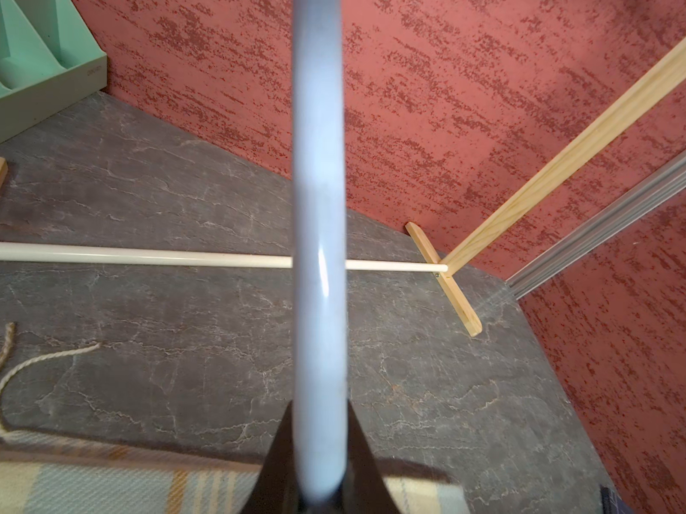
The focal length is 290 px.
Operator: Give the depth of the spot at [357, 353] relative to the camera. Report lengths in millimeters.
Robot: 340 millimeters
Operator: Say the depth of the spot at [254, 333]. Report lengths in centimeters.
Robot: 28.6 centimeters
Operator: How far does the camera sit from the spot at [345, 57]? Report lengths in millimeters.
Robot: 401 millimeters
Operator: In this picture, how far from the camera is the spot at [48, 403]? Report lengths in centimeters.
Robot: 17.6 centimeters
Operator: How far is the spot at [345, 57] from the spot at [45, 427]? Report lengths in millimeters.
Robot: 472 millimeters
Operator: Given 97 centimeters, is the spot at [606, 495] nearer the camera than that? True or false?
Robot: true
